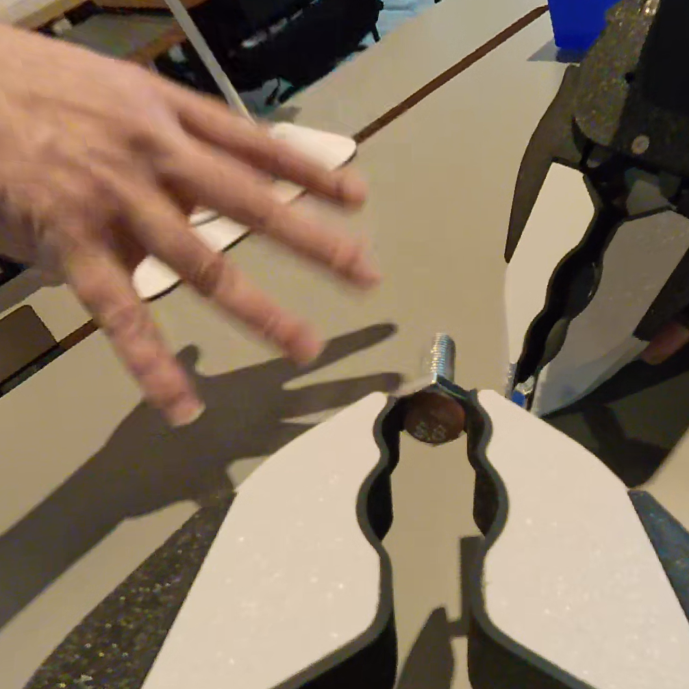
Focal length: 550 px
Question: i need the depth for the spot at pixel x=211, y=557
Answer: 82 mm

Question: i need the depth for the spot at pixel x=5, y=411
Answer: 405 mm

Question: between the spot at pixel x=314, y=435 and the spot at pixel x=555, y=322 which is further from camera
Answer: the spot at pixel x=555, y=322

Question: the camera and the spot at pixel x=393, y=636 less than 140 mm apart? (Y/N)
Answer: Y

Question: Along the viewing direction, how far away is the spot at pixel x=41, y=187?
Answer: 219 mm

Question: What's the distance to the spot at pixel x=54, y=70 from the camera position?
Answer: 232 mm

